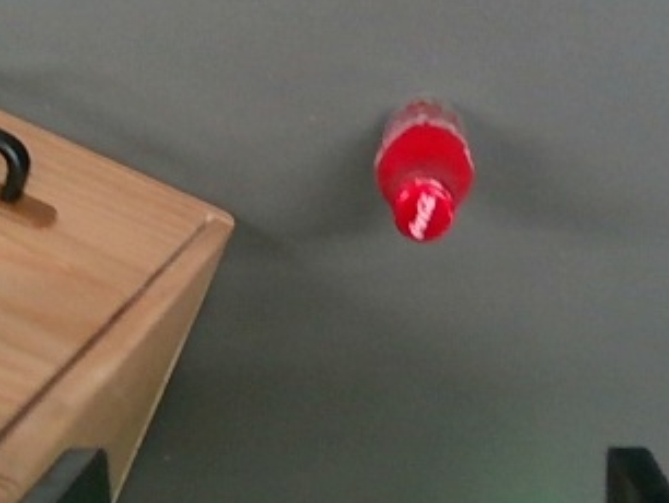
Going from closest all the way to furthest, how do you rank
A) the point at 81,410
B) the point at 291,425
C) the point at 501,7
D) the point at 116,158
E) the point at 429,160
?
the point at 81,410, the point at 429,160, the point at 501,7, the point at 116,158, the point at 291,425

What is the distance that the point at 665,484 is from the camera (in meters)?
0.122

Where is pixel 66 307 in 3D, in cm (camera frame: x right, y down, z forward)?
(-11.5, 2.3, 37.8)

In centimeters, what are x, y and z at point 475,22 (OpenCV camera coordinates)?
(8.9, -14.5, 51.9)

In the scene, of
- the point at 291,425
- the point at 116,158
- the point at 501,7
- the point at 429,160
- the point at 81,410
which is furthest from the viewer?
the point at 291,425

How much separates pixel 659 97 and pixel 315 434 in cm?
33.4

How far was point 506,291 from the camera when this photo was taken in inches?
22.67

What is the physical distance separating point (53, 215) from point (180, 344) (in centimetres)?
16.6

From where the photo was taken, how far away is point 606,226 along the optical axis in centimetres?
55.4

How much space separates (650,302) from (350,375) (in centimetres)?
21.4

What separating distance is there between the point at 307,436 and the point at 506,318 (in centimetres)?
16.8

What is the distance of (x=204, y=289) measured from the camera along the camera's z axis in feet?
1.836

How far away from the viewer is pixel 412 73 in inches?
20.95

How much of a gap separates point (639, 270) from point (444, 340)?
14.2 centimetres

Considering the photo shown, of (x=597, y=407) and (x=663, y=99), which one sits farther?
(x=597, y=407)

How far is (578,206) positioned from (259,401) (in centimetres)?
26.3

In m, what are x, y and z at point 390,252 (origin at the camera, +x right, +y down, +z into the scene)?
(0.038, 0.000, 0.573)

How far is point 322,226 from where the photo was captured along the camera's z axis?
57.1cm

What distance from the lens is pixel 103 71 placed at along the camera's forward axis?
0.549 metres

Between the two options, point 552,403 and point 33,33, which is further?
point 552,403

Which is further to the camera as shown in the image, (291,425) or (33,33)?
(291,425)

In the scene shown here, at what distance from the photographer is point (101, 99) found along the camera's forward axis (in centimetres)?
55.6

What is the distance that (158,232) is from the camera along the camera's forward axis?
0.491 m
